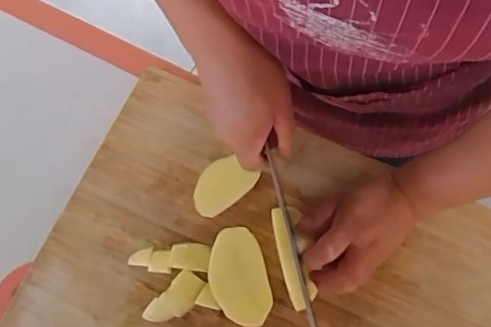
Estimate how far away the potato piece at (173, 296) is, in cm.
50.0
